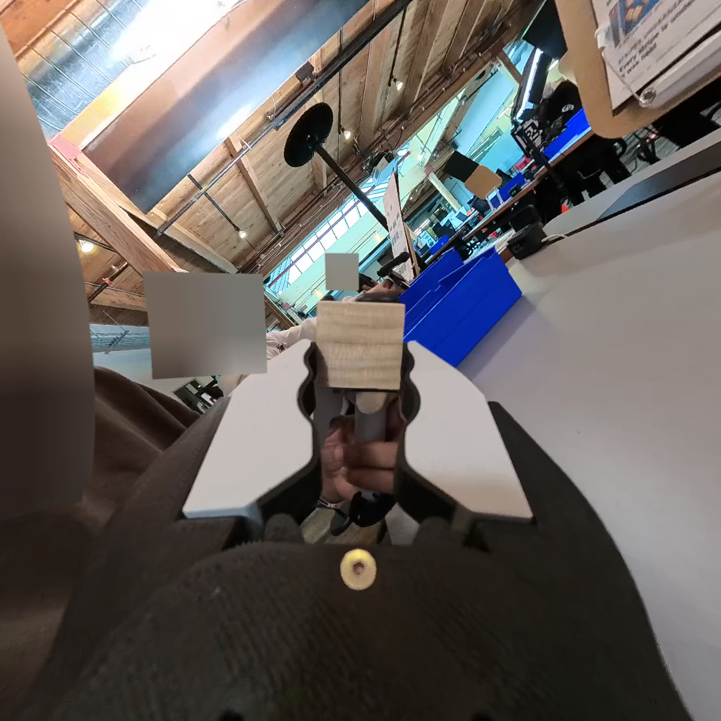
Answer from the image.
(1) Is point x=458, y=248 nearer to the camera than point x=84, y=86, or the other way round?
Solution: point x=84, y=86
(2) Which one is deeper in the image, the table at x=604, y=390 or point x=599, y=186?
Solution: point x=599, y=186
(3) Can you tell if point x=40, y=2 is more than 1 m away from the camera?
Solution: yep
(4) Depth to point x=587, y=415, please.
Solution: 0.23 m
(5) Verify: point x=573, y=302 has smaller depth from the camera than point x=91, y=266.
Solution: yep
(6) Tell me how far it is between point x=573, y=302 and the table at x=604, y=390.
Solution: 0.20 m
